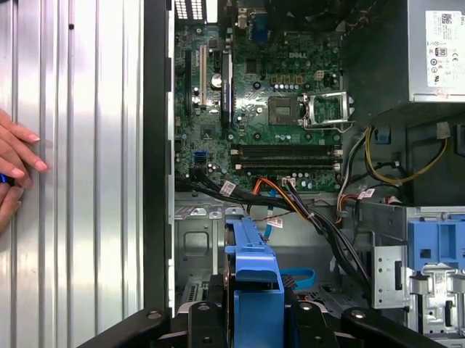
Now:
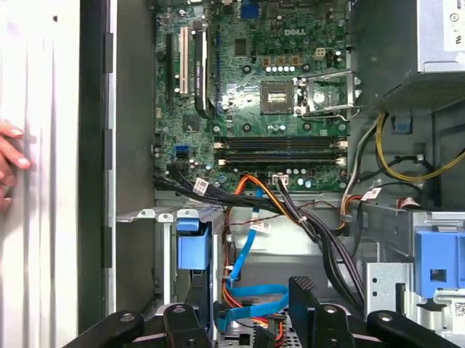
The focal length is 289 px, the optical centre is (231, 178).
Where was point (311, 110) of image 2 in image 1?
[312, 123]
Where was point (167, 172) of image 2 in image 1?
[187, 175]
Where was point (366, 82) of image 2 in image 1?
[357, 101]
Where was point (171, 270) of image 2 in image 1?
[218, 259]
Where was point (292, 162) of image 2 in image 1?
[298, 167]
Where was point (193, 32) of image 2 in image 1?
[210, 50]
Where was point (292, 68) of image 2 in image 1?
[296, 86]
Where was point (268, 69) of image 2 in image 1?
[276, 86]
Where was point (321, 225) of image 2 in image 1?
[326, 220]
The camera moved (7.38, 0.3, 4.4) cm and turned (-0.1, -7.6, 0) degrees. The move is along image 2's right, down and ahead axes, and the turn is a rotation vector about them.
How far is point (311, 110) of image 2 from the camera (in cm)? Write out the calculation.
Same point in image 1: (312, 123)
Lens distortion: small
With the camera's turn undone = (312, 123) rotated by (0.1, 7.6, 0) degrees = (355, 120)
Disparity in x = 355 - 311 = 44 px
Pixels from centre = 355 - 231 = 124 px
Depth = (focal length * move right - pixels from centre * move ahead) / disparity = (289 * 7.38 - 124 * 4.4) / 44 = (2132.82 - 545.6) / 44 = 1587.22 / 44 = 36.1 cm
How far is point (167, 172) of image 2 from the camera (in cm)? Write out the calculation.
Same point in image 1: (187, 175)
Lens distortion: small
With the camera's turn undone = (187, 175) rotated by (0.1, 7.6, 0) degrees = (226, 175)
Disparity in x = 226 - 167 = 59 px
Pixels from centre = 226 - 231 = -5 px
Depth = (focal length * move right - pixels from centre * move ahead) / disparity = (289 * 7.38 - (-5) * 4.4) / 59 = (2132.82 - (-22)) / 59 = 2154.82 / 59 = 36.5 cm
